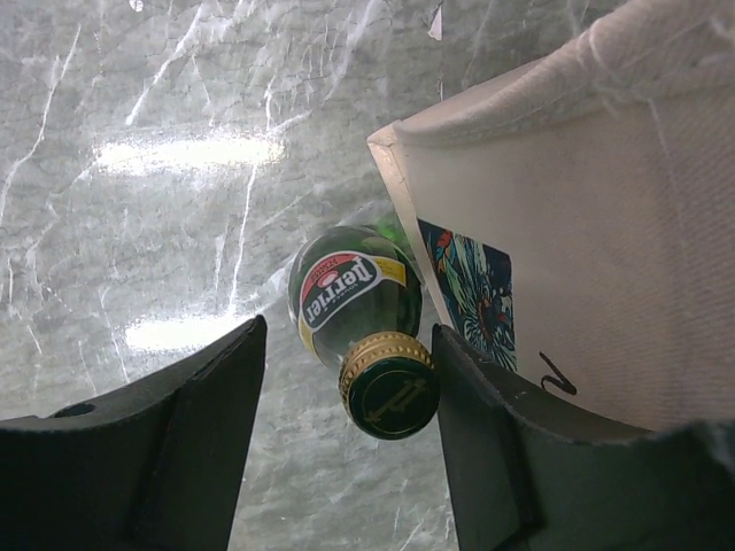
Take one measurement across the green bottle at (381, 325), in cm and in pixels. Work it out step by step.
Actual size ≈ 4.6 cm
Endpoints: (319, 357), (420, 307)
Size in the image = sqrt((420 - 319)^2 + (357 - 307)^2) = 113 px
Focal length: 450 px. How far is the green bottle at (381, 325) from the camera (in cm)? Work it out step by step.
Distance from the camera = focal length * actual size / size in the image = 450 * 4.6 / 113 = 18.3 cm
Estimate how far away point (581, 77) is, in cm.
6.9
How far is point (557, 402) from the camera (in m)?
0.084
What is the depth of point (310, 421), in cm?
32.1
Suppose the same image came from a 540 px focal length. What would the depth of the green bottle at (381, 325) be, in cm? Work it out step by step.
Distance from the camera = focal length * actual size / size in the image = 540 * 4.6 / 113 = 22.0 cm
